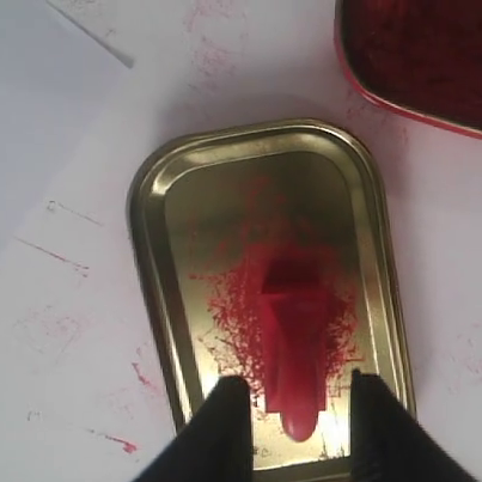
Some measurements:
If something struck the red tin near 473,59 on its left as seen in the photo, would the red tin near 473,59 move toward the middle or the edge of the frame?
the edge
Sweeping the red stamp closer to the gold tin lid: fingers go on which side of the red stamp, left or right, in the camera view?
right
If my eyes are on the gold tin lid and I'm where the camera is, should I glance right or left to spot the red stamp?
right
